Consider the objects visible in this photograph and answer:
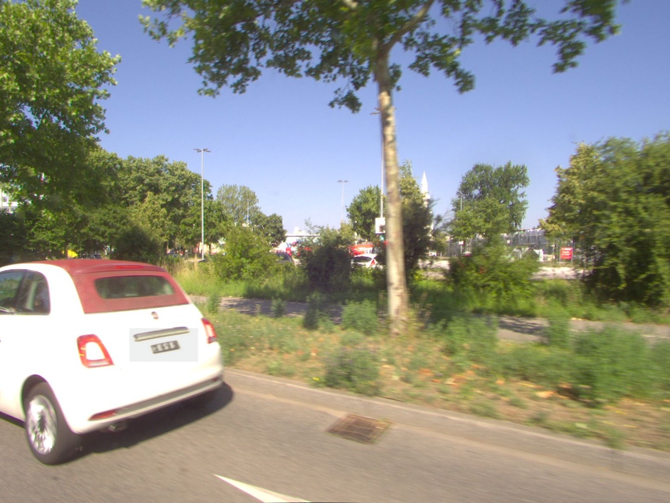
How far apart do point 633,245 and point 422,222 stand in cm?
557

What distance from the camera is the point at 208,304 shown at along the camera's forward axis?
12.0 ft

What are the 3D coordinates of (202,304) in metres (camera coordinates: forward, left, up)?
(3.54, 1.17, -0.45)

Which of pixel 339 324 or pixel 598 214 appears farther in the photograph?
pixel 598 214

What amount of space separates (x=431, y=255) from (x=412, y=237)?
1.26 metres

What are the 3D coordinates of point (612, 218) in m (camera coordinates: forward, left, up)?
(9.23, -5.96, 0.68)

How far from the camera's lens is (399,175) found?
6.09 m

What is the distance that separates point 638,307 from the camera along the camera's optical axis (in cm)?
1018

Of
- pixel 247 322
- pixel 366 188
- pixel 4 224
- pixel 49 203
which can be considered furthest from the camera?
pixel 366 188

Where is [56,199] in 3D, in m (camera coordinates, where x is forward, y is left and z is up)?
(13.63, 9.58, 1.73)

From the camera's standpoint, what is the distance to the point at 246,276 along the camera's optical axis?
54.2ft

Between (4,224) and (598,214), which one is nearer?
(598,214)

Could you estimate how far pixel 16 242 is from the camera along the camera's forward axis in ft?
89.4

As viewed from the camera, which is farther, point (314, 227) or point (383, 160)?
point (314, 227)

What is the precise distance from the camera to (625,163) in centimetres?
956

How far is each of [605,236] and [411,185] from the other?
13.0m

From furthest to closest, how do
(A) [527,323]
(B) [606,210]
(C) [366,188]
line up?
1. (C) [366,188]
2. (B) [606,210]
3. (A) [527,323]

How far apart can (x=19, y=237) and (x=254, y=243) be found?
20919mm

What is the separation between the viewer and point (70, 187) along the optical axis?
45.4ft

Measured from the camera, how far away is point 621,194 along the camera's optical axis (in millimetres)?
9193

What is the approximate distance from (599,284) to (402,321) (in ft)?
27.6

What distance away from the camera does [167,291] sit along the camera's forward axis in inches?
158

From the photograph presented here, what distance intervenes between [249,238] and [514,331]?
38.3 feet
